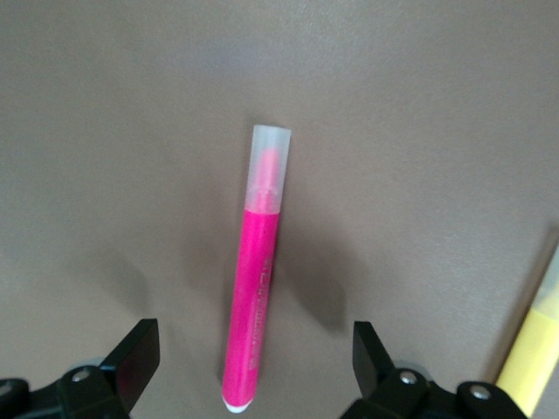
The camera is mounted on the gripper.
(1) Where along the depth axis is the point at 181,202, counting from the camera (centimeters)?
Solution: 15.2
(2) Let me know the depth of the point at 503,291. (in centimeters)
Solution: 14.8
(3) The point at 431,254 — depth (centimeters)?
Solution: 14.8
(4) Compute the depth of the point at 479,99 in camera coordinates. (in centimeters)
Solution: 13.6
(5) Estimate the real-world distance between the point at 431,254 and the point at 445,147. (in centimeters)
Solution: 4.6
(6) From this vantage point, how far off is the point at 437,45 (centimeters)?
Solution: 13.4
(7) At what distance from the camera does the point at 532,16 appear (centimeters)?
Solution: 13.0
